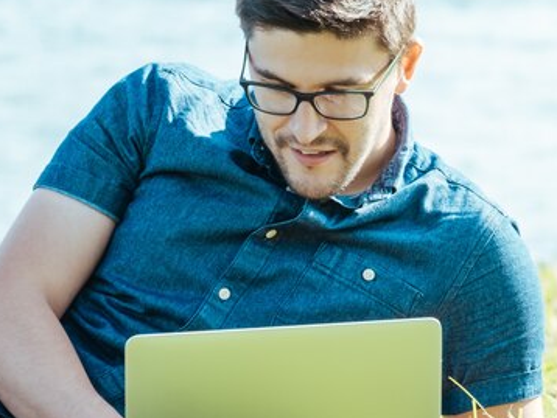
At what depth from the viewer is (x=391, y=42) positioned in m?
7.42

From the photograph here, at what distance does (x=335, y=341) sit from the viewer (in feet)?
20.7

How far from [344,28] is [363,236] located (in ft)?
1.83

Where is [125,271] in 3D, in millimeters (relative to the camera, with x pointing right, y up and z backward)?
(-364, -148, -7649)

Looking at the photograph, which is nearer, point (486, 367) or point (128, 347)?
point (128, 347)

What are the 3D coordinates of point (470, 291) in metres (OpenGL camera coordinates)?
(0.44, -0.19, -7.44)

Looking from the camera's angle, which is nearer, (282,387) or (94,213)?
(282,387)

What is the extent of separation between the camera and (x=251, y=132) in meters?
7.72

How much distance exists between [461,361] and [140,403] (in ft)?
4.46

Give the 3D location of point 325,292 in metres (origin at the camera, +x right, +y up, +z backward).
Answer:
(0.11, -0.20, -7.50)

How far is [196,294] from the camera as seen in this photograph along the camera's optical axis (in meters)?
7.59

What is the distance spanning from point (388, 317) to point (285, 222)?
0.32m

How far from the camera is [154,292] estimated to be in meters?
7.63

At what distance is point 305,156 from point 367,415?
100 cm

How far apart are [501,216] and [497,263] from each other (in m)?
0.23

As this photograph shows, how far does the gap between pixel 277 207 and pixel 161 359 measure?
1371 millimetres

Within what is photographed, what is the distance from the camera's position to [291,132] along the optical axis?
7265mm

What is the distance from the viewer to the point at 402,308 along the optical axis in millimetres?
7465

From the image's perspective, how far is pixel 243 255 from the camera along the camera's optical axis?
7531mm

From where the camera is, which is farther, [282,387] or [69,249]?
[69,249]

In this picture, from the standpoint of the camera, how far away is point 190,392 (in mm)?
6313
